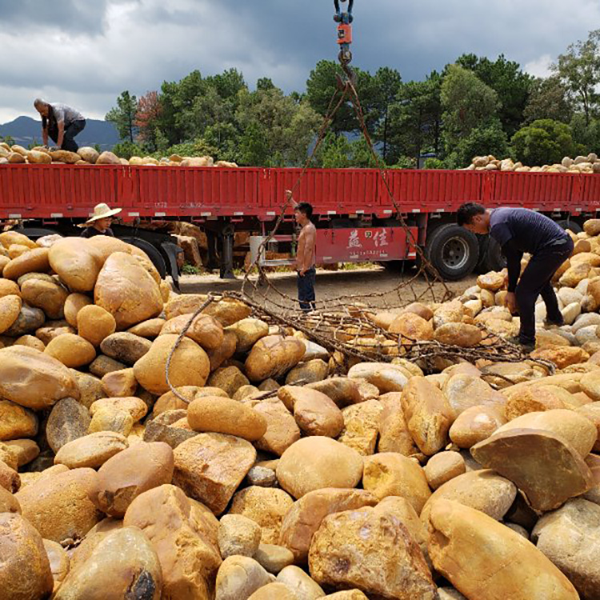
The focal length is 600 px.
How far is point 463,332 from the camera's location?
5012 millimetres

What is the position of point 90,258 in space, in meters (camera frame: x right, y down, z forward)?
(-1.54, -0.31, 4.42)

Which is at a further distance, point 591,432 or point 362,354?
point 362,354

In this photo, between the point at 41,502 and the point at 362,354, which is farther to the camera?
the point at 362,354

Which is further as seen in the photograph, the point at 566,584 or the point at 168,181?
the point at 168,181

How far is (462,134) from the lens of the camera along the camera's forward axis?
41094 millimetres

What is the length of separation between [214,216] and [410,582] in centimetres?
934

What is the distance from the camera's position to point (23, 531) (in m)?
1.93

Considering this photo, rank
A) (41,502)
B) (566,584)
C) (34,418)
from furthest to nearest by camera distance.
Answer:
1. (34,418)
2. (41,502)
3. (566,584)

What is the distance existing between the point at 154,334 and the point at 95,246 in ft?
3.21

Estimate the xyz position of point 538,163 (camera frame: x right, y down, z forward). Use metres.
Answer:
(12.51, -7.15, 31.44)

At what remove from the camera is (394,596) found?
78.7 inches

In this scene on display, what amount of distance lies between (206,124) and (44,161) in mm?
33727

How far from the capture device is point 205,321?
401 cm

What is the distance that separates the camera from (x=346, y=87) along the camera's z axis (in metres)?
5.16

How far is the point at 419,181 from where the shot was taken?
1208 cm

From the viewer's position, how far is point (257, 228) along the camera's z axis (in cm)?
1150

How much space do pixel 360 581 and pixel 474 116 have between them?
4296 centimetres

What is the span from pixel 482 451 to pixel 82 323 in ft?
8.94

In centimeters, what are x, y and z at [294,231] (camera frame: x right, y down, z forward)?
(-12, -133, 1169)

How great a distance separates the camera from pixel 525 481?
2375 mm

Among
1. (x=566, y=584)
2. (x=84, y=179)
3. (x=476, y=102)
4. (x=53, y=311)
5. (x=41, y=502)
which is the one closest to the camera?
(x=566, y=584)

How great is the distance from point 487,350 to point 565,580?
3.15 m
